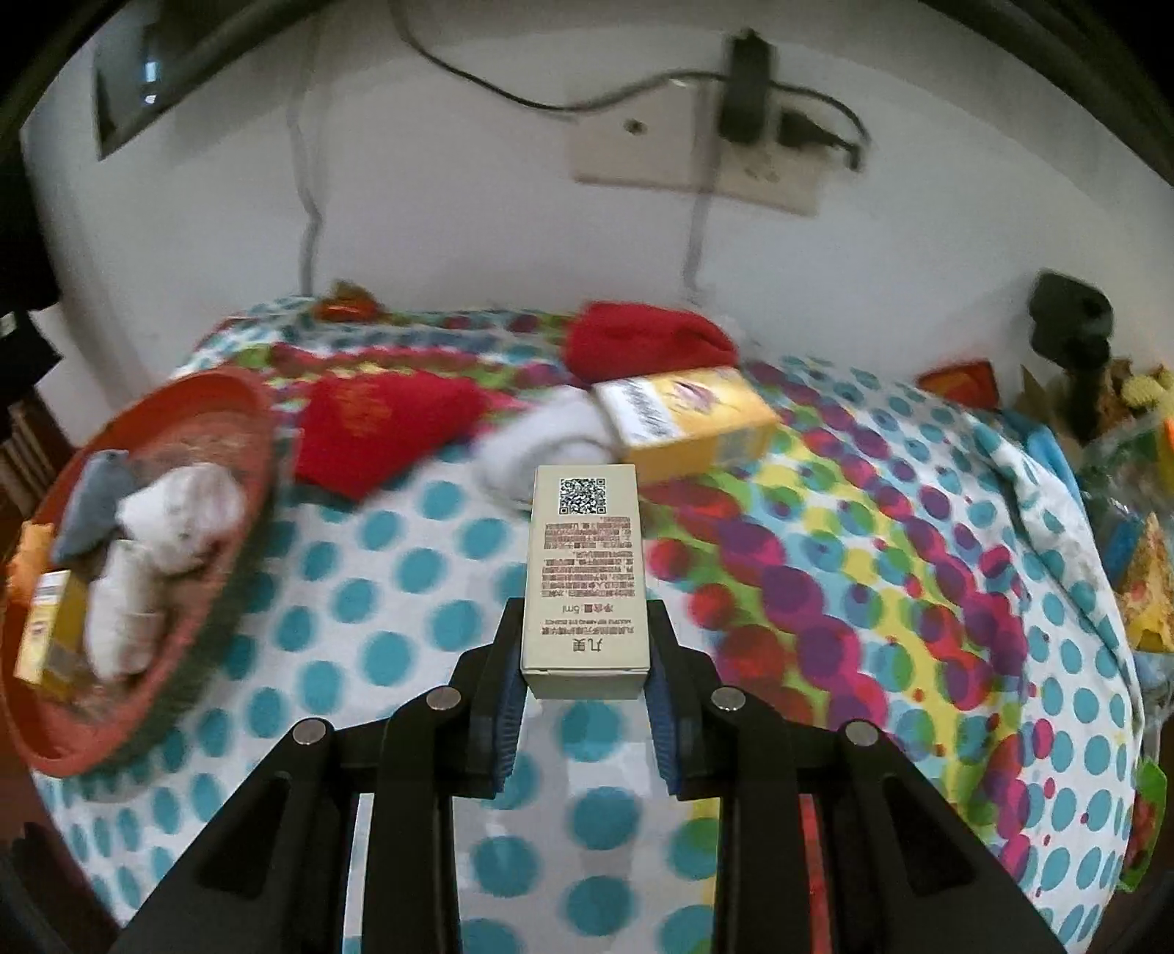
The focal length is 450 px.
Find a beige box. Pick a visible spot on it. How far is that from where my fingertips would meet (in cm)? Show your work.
Where the fingertips would meet: pixel (589, 622), depth ≈ 12.9 cm
Beige box: pixel (585, 566), depth ≈ 10.7 cm
Forward = object depth − fingertip depth = 10.7 − 12.9 = -2.2 cm
Right of the fingertips ≈ -0.1 cm
Down from the fingertips ≈ -2.0 cm
Straight-line distance = √(forward² + right² + down²) = √((-2.2)² + (-0.1)² + (-2.0)²) = 3.0 cm
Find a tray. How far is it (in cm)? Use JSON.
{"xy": [221, 573], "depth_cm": 14.1}
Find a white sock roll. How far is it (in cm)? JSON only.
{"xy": [551, 441], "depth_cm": 18.4}
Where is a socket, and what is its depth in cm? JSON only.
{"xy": [698, 169], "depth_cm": 23.2}
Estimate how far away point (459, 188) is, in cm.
27.7
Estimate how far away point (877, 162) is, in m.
0.190
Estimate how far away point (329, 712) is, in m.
0.145
